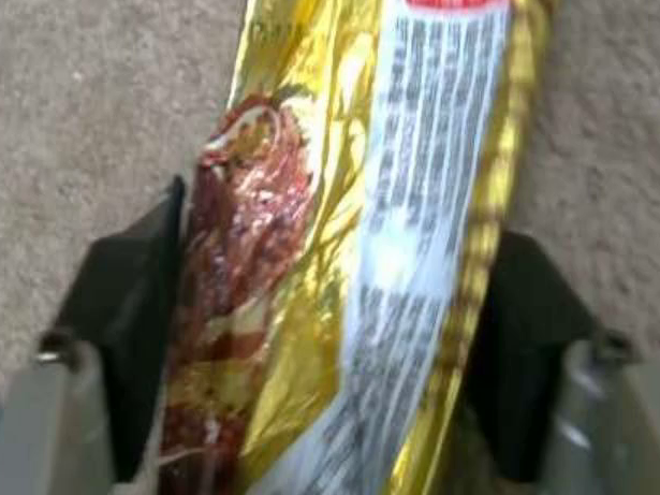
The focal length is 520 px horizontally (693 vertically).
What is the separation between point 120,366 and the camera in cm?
8.2

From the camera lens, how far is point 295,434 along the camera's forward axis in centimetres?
9.9

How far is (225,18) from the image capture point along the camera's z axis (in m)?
0.14

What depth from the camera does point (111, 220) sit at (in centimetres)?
12.9

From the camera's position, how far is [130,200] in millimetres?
130

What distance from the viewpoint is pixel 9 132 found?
13.5 cm

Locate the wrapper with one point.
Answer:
(392, 73)

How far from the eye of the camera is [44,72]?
0.459 ft

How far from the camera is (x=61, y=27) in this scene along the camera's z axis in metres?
0.14
